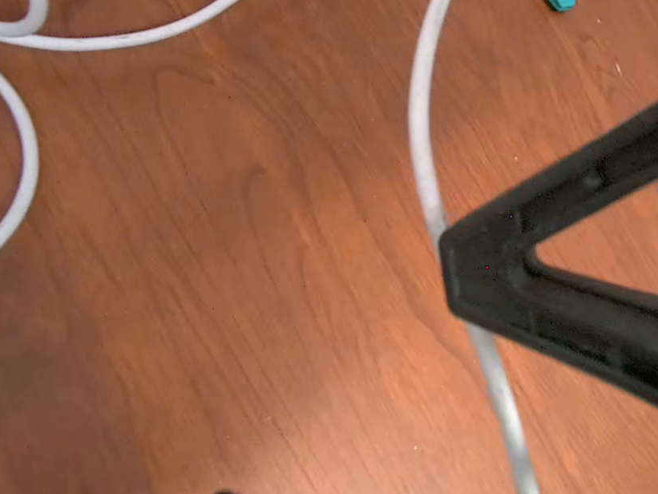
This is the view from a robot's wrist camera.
Guess how far the point at (302, 347) is from the lens. 22.3 cm
I'm trying to tell which is farther from the camera, the point at (145, 246) or the point at (531, 282). the point at (145, 246)
Camera-to-point at (321, 467) range? 21.4 cm
Which sits closer to the camera, the point at (635, 38) or the point at (25, 136), in this frame? the point at (25, 136)
For this image, determine the depth of the point at (30, 81). 22.0 cm
